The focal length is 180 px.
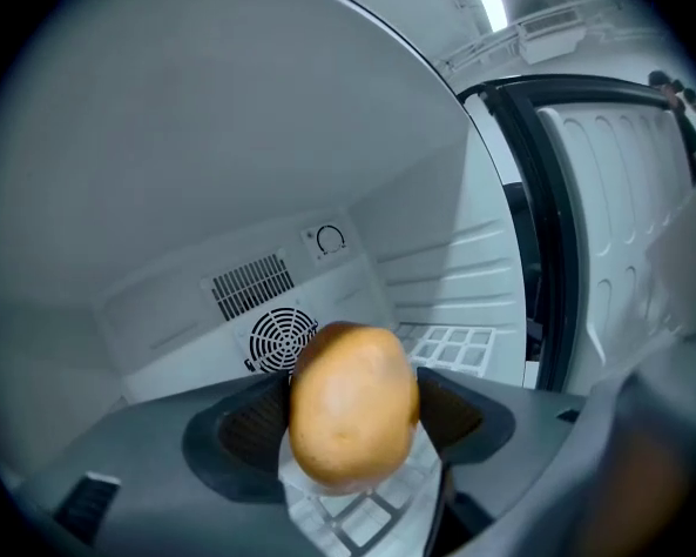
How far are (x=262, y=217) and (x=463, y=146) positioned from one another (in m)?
0.234

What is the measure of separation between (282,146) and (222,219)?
0.099 meters

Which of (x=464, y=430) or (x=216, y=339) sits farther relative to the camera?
(x=216, y=339)

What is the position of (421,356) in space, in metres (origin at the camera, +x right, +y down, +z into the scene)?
(0.094, 0.100, 0.204)

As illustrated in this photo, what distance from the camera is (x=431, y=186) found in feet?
0.594

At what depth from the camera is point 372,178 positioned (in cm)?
19.8

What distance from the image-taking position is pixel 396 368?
74 millimetres

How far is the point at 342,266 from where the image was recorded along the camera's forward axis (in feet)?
0.919

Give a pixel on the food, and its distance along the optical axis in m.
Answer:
[352,405], 0.063 m

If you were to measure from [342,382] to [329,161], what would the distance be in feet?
0.516

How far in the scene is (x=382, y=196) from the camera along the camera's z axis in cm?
23.5

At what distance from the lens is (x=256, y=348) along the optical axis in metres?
0.190

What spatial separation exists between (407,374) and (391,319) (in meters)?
0.236

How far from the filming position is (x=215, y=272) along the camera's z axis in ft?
0.582

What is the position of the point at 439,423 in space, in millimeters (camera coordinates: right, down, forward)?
(40, 64, 59)

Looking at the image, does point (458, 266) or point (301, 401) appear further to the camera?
point (458, 266)

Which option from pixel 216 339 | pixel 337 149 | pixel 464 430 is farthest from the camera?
pixel 216 339

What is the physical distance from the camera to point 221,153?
73 millimetres
